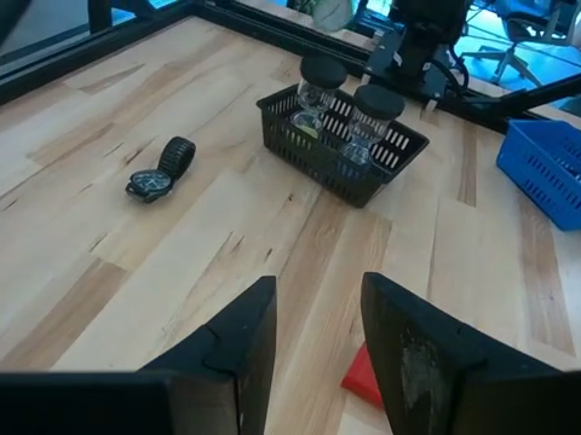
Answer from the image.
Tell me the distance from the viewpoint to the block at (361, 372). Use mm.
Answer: 260 millimeters
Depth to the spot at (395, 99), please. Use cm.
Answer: 35.4 centimeters
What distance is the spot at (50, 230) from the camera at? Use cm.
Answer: 29.9 centimeters
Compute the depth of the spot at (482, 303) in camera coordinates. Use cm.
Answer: 34.7 centimeters
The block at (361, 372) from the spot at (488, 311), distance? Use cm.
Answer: 15.2 centimeters
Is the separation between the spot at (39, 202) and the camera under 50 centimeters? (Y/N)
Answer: Y
